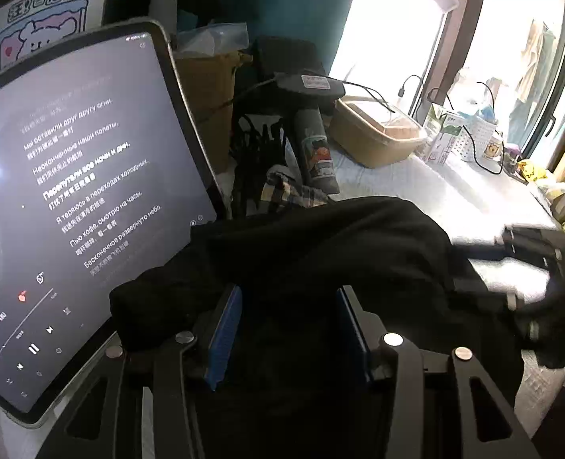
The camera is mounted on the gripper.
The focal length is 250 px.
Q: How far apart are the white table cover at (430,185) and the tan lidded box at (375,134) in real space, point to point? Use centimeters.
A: approx. 13.7 cm
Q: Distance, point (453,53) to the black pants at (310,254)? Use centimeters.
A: approx. 61.1 cm
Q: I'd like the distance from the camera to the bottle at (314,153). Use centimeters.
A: approx. 23.3 cm
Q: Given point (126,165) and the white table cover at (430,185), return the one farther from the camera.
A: the white table cover at (430,185)
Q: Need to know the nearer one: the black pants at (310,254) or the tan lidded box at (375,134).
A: the black pants
